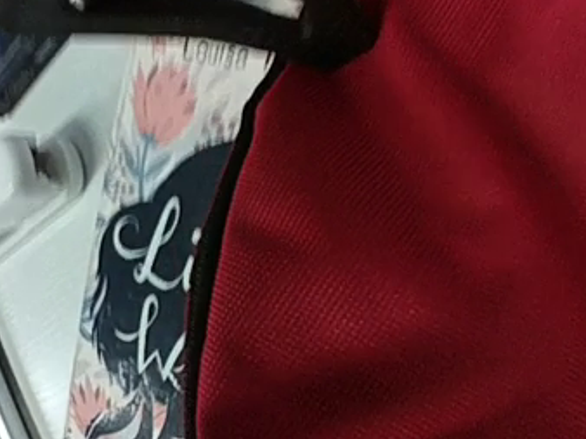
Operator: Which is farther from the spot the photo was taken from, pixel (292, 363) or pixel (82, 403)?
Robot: pixel (82, 403)
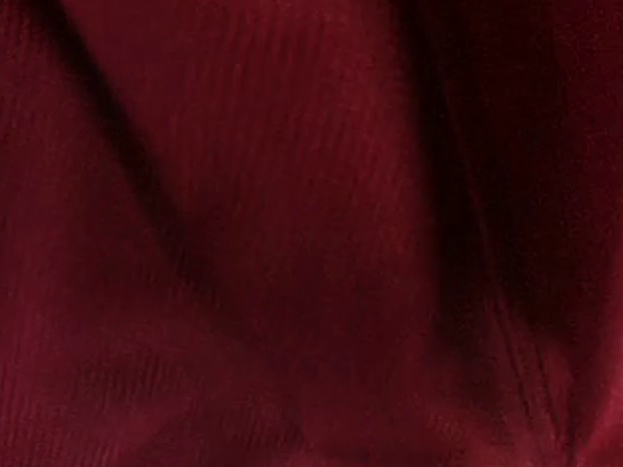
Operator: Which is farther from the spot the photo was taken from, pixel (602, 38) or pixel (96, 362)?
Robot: pixel (96, 362)
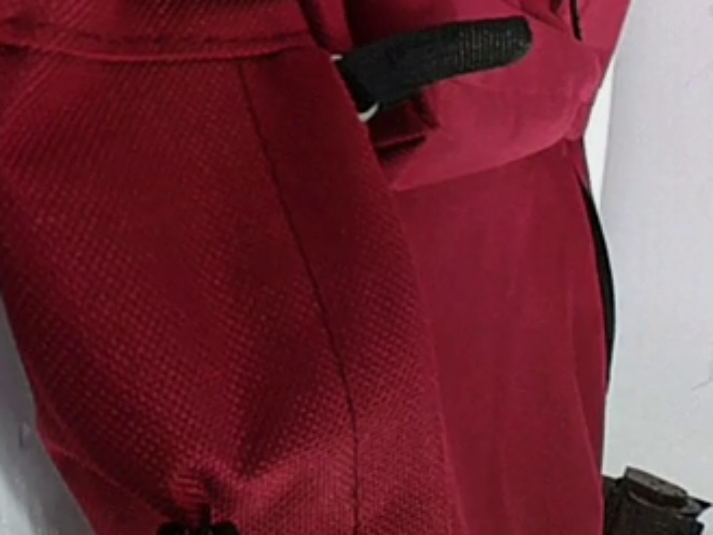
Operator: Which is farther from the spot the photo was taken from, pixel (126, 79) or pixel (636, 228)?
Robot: pixel (636, 228)
